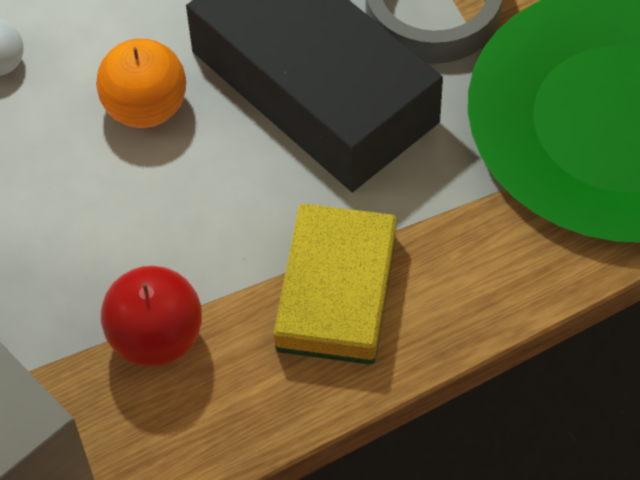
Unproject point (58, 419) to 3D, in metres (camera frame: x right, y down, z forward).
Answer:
(-0.148, 0.101, 0.973)

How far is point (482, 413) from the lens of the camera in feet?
5.691

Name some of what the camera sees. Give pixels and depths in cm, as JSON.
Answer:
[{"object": "box", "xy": [321, 78], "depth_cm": 113.9}]

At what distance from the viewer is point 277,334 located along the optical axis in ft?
3.525

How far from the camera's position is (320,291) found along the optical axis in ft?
3.570

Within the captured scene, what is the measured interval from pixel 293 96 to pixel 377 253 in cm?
12.0

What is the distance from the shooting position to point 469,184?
45.58 inches

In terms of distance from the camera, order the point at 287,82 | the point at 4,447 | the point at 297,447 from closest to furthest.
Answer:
the point at 4,447
the point at 297,447
the point at 287,82

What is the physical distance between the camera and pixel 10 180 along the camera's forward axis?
3.829 feet

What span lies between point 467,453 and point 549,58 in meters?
0.612

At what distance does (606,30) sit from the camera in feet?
3.978

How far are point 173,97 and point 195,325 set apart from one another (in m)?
0.176

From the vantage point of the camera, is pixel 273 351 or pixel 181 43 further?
pixel 181 43

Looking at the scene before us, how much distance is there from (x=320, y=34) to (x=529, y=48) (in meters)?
0.152

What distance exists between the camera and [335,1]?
3.847 feet

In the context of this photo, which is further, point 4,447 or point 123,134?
point 123,134

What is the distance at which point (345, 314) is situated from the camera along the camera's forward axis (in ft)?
3.540

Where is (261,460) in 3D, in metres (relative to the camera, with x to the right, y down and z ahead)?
(-0.036, 0.135, 1.057)
